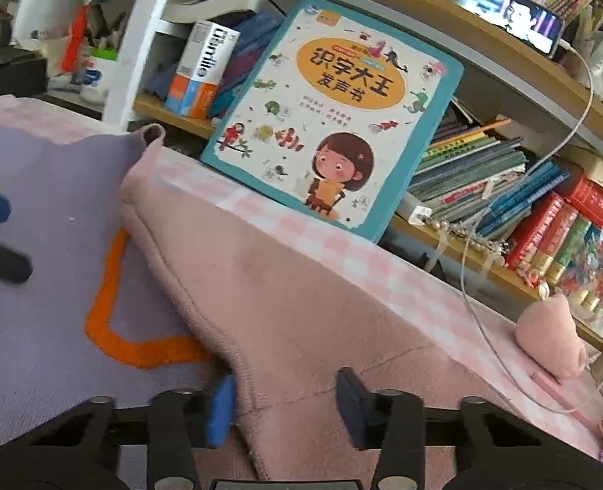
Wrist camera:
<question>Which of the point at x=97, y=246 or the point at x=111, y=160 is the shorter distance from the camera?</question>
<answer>The point at x=97, y=246.</answer>
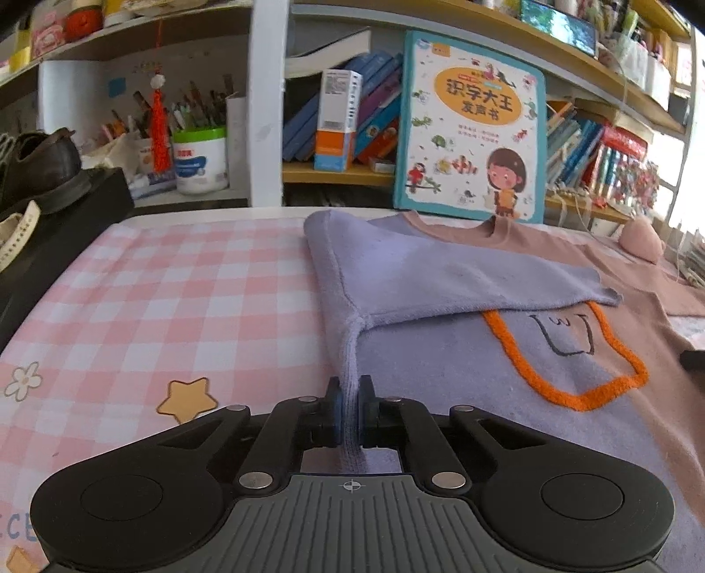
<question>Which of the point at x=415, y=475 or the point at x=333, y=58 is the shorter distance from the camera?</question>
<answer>The point at x=415, y=475.</answer>
